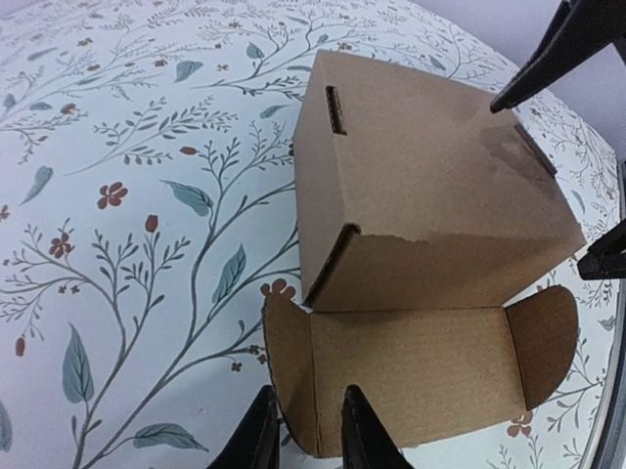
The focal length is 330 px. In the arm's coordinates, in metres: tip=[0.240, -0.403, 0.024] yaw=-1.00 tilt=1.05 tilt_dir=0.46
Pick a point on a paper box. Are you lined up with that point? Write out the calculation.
Paper box: at (421, 186)
Spot straight below the gripper: (305, 403)
Offset right in the image ≈ 0.028 m
Offset up in the image ≈ 0.060 m
Image right, in the arm's axes = (cos(yaw), sin(yaw)) = (cos(-1.00), sin(-1.00)) = (0.540, -0.841)
Image up, in the arm's axes = (-sin(yaw), cos(yaw)) = (0.841, 0.540)
Move = offset right * image right + offset up * image up = 0.028 * (0.540, -0.841) + 0.060 * (0.841, 0.540) = (0.066, 0.009) m
Target = tip + move = (0.240, -0.403) + (0.066, 0.009) = (0.306, -0.394) m
Length of the move = sqrt(0.066^2 + 0.009^2) = 0.067 m
Lined up (within 0.02 m)? 0.067 >= 0.02, so no
